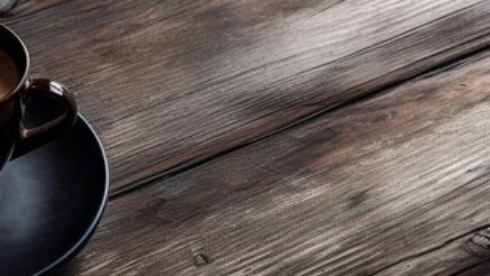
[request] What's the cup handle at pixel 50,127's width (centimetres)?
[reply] 2.4 centimeters.
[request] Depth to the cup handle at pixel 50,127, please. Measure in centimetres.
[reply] 78.8 centimeters.
